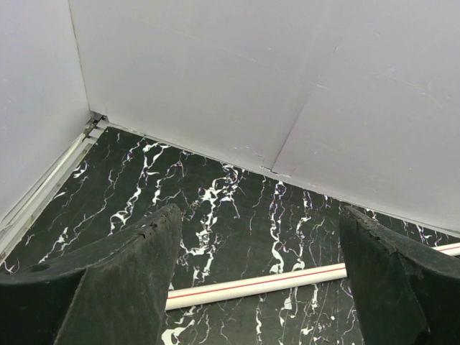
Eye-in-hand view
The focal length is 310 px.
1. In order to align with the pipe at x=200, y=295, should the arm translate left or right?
left
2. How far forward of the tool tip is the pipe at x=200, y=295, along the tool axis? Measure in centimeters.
7.3 cm
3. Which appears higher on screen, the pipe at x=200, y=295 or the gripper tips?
the gripper tips
